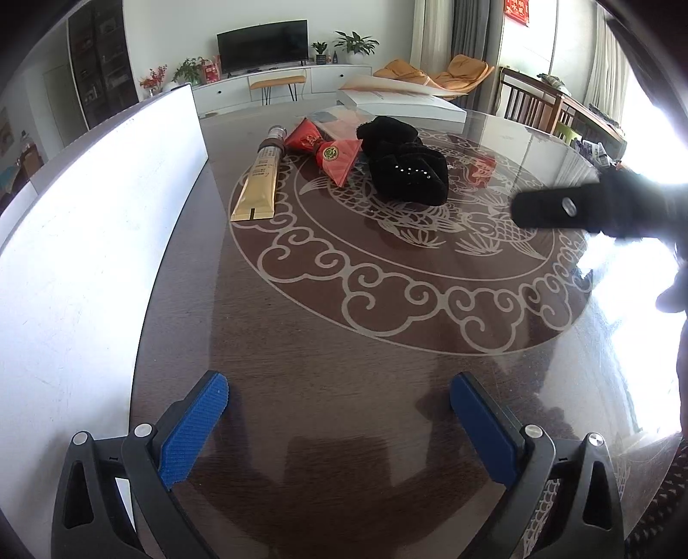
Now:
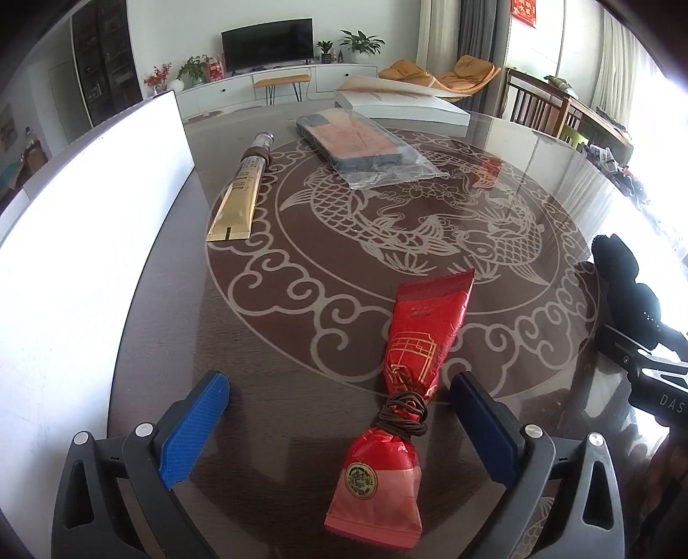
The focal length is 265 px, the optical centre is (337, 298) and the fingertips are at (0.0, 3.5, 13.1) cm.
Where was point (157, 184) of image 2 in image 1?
[174, 172]
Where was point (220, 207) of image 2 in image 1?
[242, 192]
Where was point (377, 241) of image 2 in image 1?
[392, 220]
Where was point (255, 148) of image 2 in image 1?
[271, 140]
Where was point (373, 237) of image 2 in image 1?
[388, 217]
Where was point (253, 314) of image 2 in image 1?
[284, 281]
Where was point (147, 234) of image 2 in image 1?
[169, 217]
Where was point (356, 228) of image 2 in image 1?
[372, 209]
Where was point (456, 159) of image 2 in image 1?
[456, 152]
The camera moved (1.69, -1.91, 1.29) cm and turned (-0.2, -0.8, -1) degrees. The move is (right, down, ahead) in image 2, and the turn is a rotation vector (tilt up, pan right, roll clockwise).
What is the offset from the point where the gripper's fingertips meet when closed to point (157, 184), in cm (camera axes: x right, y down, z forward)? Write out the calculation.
Same point in image 1: (174, 172)
Lens distortion: too large to triangulate
Estimated depth ≈ 17.2 cm
Right of the camera ≈ -15.3 cm
Down from the camera ≈ -9.7 cm
Offset = (right, down, depth) − fingertips = (-15.3, -9.7, 17.2) − (0.0, 3.5, 13.1) = (-15.3, -13.2, 4.1) cm
Between the fingers? no
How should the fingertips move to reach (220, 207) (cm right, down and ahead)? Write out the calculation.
Same point in image 1: (242, 192)
Lens distortion: too large to triangulate
Estimated depth ≈ 17.9 cm
Right of the camera ≈ -8.9 cm
Down from the camera ≈ -6.9 cm
Offset = (right, down, depth) − fingertips = (-8.9, -6.9, 17.9) − (0.0, 3.5, 13.1) = (-8.9, -10.4, 4.8) cm
Between the fingers? no
